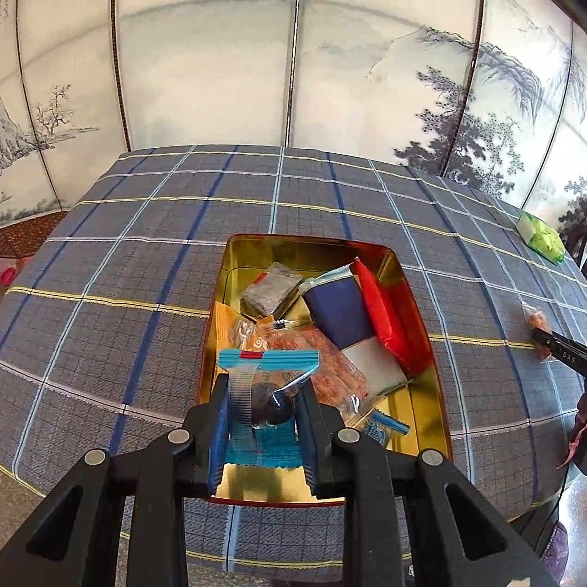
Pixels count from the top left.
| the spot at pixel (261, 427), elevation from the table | 111 millimetres |
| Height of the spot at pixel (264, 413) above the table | 114 millimetres |
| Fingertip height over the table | 96 millimetres |
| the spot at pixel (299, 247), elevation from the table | 37 millimetres |
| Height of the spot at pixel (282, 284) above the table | 29 millimetres |
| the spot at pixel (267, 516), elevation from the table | 0 millimetres |
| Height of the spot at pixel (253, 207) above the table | 0 millimetres |
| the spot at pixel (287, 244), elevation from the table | 40 millimetres |
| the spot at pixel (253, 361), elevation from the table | 119 millimetres |
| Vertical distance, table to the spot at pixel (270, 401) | 117 millimetres |
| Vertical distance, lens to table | 221 millimetres |
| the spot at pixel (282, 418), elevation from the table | 113 millimetres |
